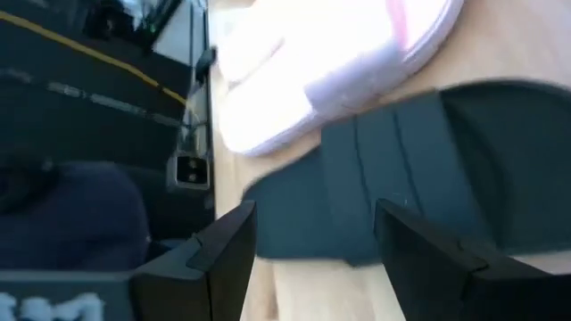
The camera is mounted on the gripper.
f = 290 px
Is the dark bumpy slide at <459, 152> on the left or right of the gripper as seen in the photo?
right
What is the remaining forward travel for the fingers to reach the dark bumpy slide at <459, 152> (mm)?
about 27 millimeters
